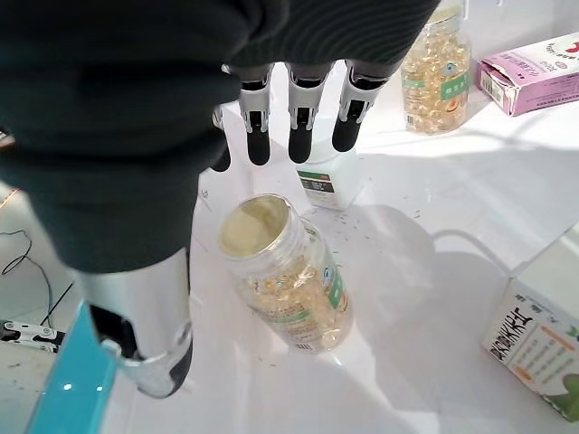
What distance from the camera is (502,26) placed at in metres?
0.263

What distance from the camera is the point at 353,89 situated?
0.414ft

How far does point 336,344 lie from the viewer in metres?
0.168

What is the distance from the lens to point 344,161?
0.740 ft

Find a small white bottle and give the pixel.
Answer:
[325,182]
